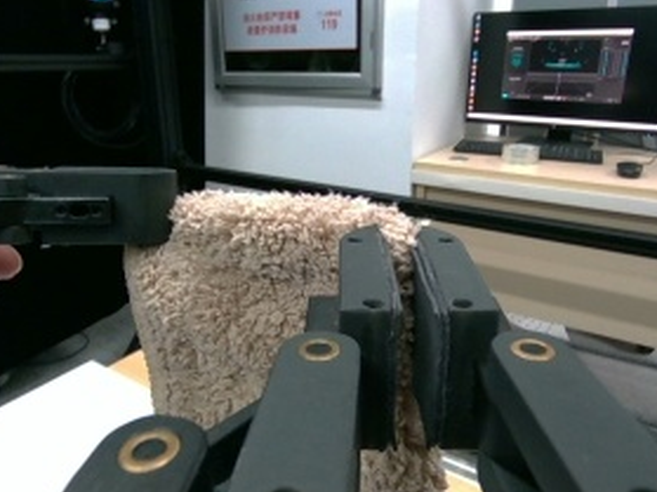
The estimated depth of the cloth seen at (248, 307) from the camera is 16.3 cm.
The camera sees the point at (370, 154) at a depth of 152.4 cm.
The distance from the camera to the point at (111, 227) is 17.0 cm.
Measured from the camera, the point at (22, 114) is 137.1 cm away.
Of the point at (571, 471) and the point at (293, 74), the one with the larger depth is the point at (293, 74).
